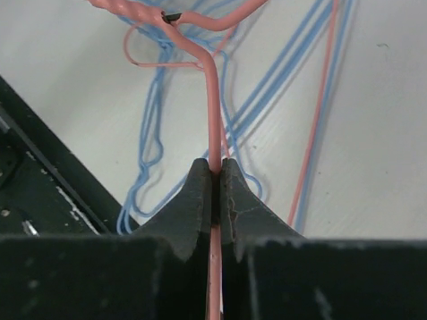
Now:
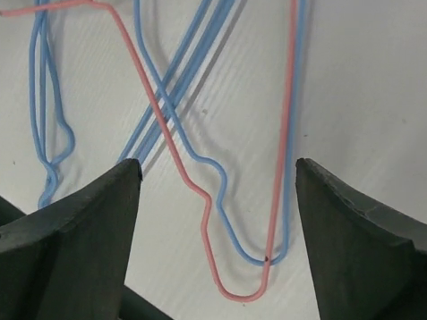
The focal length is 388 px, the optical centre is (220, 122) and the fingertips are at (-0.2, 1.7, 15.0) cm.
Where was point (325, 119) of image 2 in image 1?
[333, 163]
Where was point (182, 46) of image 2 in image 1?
[246, 102]
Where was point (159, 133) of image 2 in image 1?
[223, 154]
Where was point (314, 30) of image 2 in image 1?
[333, 106]
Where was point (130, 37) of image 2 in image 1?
[214, 92]
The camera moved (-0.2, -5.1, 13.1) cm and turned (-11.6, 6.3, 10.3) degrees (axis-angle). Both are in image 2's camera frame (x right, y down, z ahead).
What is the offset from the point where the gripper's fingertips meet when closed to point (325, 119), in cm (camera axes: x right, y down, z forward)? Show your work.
Match in image 1: (333, 163)
Lens distortion: small
Corrected for the turn = (333, 163) rotated by (11.6, -6.3, -10.3) degrees = (287, 68)
Parallax in y = 68 − 119 = -51 px
Pixels from centre = 68 − 122 = -54 px
Depth = (focal length × move down − pixels from centre × move ahead) ÷ parallax = (388 × (-5.1) − (-54) × 13.1) ÷ (-51) = (-1978.8 − (-707.4)) ÷ (-51) = -1271.4 ÷ (-51) = 24.9 cm
Right of the camera = (x − centre x) × depth ÷ focal length = (325 − 220) × 24.9 ÷ 388 = 6.7 cm
Down from the camera = (y − centre y) × depth ÷ focal length = (119 − 122) × 24.9 ÷ 388 = -0.2 cm
From the fingertips = (right, down, depth) − fingertips = (6.7, -0.2, 24.9) − (-0.2, 1.7, 15.0) = (6.9, -1.9, 9.9) cm
Would closing now pinch that exact spot? no
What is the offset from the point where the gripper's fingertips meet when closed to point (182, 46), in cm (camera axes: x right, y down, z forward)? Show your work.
Match in image 1: (246, 102)
Lens distortion: small
Corrected for the turn = (246, 102) rotated by (11.6, -6.3, -10.3) degrees = (192, 21)
Parallax in y = 21 − 46 = -25 px
Pixels from centre = 21 − 122 = -101 px
Depth = (focal length × move down − pixels from centre × move ahead) ÷ parallax = (388 × (-5.1) − (-101) × 13.1) ÷ (-25) = (-1978.8 − (-1323.1)) ÷ (-25) = -655.7 ÷ (-25) = 26.2 cm
Right of the camera = (x − centre x) × depth ÷ focal length = (182 − 220) × 26.2 ÷ 388 = -2.6 cm
Down from the camera = (y − centre y) × depth ÷ focal length = (46 − 122) × 26.2 ÷ 388 = -5.1 cm
From the fingertips = (right, down, depth) − fingertips = (-2.6, -5.1, 26.2) − (-0.2, 1.7, 15.0) = (-2.4, -6.8, 11.2) cm
Would closing now pinch that exact spot? no
